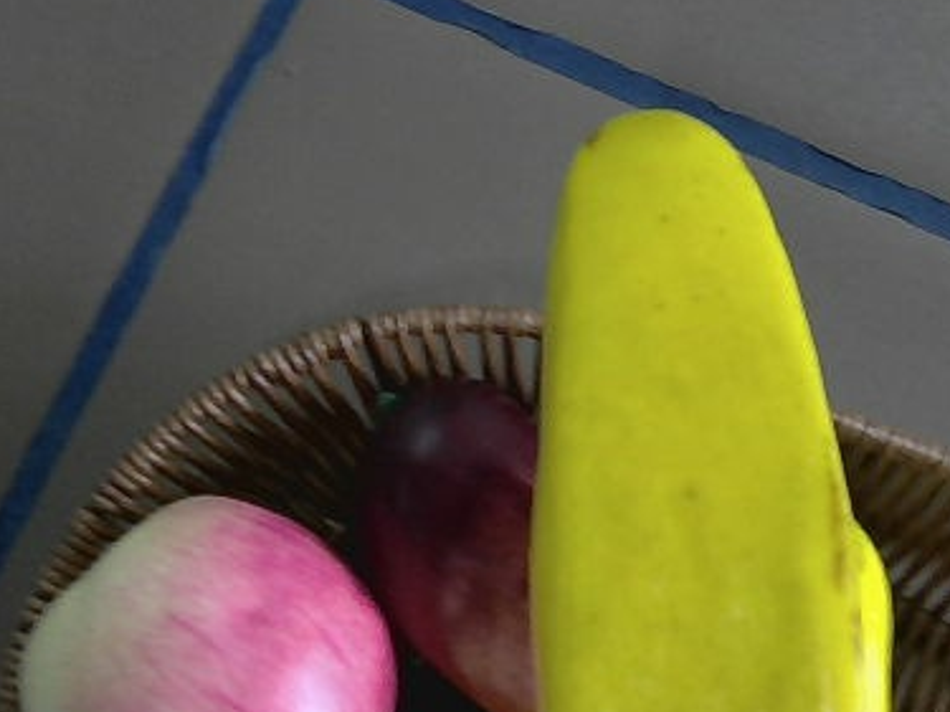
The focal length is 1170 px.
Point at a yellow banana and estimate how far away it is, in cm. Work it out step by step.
Pixel: (705, 576)
Edges: (533, 572), (882, 572)
Size in pixels = 882 - 533 = 349 px
True size: about 3.3 cm
Distance = focal length * true size / size in pixels = 1170 * 3.3 / 349 = 11.1 cm
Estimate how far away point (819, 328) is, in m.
0.330
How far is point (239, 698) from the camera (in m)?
0.236
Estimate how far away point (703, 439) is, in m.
0.111
